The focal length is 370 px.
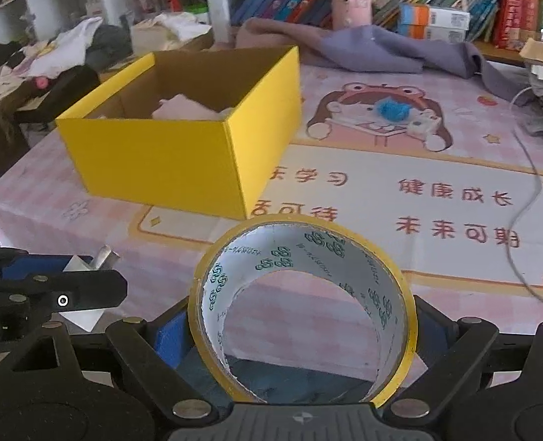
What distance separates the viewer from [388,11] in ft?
2.25

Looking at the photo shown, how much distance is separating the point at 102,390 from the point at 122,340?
0.93 inches

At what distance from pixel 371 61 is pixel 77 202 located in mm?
543

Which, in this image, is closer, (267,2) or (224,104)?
(224,104)

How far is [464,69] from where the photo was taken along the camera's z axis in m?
0.59

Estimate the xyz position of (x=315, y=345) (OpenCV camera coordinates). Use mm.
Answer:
(44, 130, 369)

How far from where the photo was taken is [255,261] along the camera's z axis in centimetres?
13.7

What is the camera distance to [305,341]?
1.211ft

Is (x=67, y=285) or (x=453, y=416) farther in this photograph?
(x=67, y=285)

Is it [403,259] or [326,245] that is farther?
[403,259]

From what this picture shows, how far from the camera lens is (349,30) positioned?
625 millimetres

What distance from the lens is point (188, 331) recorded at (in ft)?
0.36

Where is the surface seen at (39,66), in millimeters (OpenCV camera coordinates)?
(-624, -398, 784)

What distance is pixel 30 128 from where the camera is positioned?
2.588ft

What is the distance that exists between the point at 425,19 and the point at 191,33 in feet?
1.53

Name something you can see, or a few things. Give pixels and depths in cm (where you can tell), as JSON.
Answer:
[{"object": "white cable", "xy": [510, 228]}, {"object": "purple cloth", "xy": [363, 46], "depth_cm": 61.4}, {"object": "yellow tape roll", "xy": [263, 265], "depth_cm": 14.1}]

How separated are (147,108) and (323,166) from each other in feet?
0.96

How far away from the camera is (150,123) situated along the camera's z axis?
32.9cm
